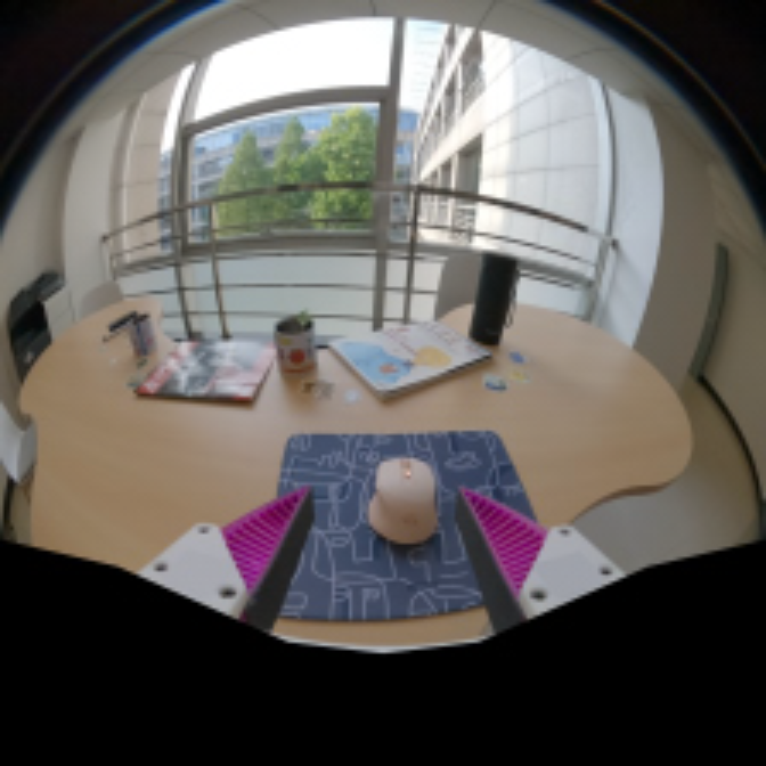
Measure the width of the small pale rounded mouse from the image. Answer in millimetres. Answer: 62 millimeters
